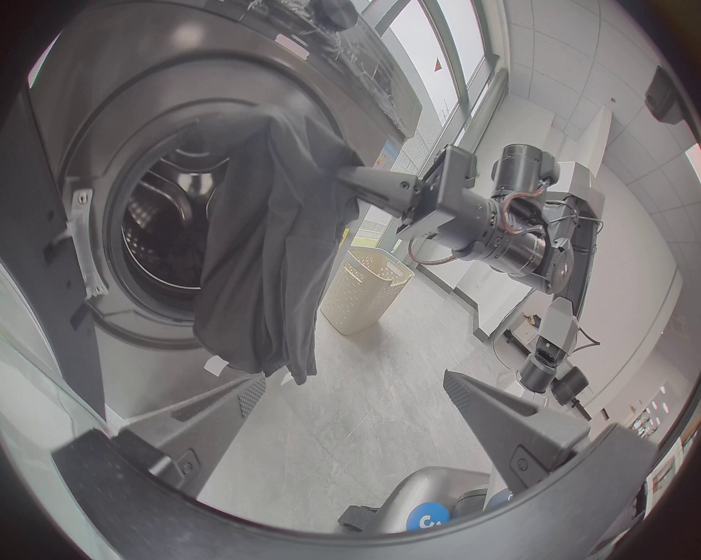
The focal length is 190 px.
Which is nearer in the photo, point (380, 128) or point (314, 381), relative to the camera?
point (380, 128)

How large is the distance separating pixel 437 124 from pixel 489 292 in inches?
82.52

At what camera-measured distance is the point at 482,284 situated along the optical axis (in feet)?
7.666

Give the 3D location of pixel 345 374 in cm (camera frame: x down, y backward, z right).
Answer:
(37.6, -70.1, -1.7)

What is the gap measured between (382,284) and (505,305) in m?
1.507

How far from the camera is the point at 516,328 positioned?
1.940 m

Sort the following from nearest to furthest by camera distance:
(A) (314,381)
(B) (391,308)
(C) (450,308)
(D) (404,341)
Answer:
1. (A) (314,381)
2. (D) (404,341)
3. (B) (391,308)
4. (C) (450,308)

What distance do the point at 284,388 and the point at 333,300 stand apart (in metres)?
0.442

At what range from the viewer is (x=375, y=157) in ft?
1.078

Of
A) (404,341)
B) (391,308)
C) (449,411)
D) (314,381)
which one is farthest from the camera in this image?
(391,308)

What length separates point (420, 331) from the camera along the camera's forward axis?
4.060 ft

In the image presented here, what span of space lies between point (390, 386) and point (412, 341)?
431mm

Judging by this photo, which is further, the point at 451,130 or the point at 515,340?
the point at 515,340

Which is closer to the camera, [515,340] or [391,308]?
[391,308]

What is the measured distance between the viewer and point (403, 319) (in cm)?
127.5

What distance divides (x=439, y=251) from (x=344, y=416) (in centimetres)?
227.9

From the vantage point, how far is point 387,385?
741 millimetres

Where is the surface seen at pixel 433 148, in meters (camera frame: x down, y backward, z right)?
(-1.362, -1.617, 0.869)

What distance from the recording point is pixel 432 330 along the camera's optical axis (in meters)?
1.349

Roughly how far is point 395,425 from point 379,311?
21.36 inches

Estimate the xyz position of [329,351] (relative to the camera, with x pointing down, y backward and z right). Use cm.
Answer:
(30.2, -76.8, -8.4)

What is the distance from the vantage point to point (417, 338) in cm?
115.0

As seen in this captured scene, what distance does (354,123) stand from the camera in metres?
0.244
